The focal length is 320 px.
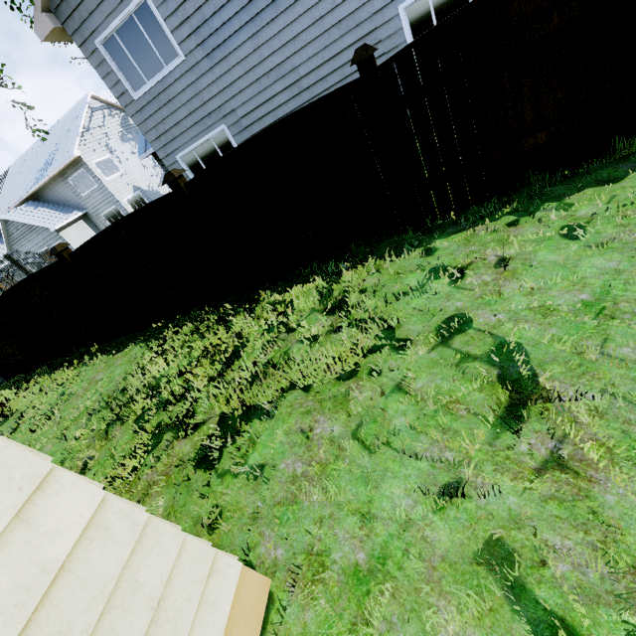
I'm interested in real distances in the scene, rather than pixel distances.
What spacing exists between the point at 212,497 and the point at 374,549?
1.54 meters

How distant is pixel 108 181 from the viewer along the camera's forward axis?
24.1 meters

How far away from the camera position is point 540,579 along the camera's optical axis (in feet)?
5.02

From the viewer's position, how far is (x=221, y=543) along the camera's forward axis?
2453mm

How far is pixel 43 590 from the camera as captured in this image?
111 centimetres

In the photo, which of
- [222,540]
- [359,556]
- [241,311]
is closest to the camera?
[359,556]

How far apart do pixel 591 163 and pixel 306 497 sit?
4844mm

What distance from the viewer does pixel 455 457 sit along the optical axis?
6.72ft

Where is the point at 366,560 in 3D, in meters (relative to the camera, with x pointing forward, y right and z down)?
(1.92, 0.29, 1.47)

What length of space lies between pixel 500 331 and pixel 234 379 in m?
2.99

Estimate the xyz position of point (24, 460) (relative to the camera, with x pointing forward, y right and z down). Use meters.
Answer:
(1.16, -1.07, 0.52)

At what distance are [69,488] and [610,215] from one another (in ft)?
14.8

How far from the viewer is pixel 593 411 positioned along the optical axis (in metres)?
1.93

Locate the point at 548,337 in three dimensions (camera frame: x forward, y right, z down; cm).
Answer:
(238, 172, 14)

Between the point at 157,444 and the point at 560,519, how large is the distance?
3831 mm

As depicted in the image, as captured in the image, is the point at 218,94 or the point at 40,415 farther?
the point at 218,94

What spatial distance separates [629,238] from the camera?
8.99 ft

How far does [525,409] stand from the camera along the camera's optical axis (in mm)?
2068

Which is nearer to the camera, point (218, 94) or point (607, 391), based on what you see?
point (607, 391)

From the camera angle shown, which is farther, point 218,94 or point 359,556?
point 218,94

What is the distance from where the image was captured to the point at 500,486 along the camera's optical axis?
1.88 meters

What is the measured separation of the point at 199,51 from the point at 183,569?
1046 cm

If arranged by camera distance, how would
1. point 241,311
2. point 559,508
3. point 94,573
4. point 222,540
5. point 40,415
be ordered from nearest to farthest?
point 94,573, point 559,508, point 222,540, point 241,311, point 40,415
